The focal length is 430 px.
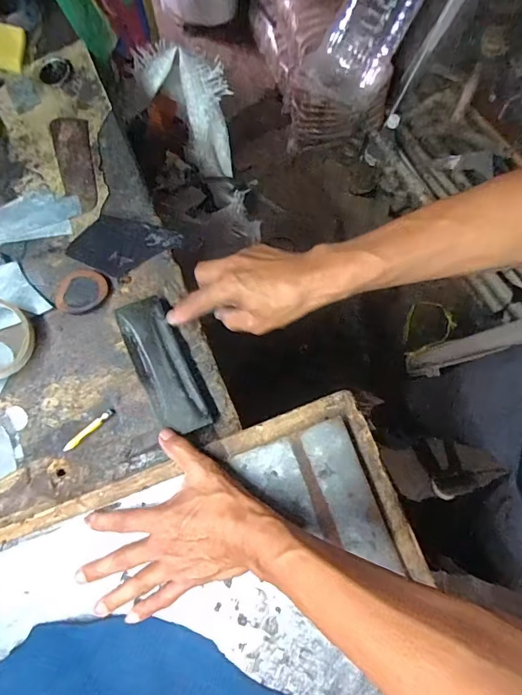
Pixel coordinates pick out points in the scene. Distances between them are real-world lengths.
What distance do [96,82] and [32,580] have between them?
578 millimetres

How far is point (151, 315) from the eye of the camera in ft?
1.497

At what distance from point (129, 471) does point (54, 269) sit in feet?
0.787

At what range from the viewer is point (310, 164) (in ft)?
4.957

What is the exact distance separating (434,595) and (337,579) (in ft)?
0.188

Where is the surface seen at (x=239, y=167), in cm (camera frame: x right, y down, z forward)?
(-7.1, -60.7, 146.0)

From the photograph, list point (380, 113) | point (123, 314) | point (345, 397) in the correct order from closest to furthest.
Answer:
point (345, 397) → point (123, 314) → point (380, 113)

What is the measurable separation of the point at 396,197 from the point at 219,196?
0.930m

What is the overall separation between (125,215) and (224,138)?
0.361 metres

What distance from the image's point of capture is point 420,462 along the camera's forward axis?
1.240m

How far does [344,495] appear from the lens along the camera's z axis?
38.8 centimetres

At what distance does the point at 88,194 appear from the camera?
0.525 metres

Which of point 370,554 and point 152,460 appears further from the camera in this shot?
point 152,460

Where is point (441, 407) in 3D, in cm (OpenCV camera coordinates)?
(38.6, 12.8, 93.0)

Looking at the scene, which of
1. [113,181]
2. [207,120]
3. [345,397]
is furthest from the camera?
[207,120]

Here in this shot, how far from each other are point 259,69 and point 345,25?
1.382ft

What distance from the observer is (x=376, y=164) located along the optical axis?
1408mm

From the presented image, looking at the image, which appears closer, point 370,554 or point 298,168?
point 370,554

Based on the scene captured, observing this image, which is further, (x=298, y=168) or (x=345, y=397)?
(x=298, y=168)

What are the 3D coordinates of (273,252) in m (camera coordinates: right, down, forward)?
(0.012, -0.091, 0.415)

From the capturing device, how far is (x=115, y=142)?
0.542 meters

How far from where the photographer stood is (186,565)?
0.362m

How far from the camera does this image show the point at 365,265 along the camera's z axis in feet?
1.237
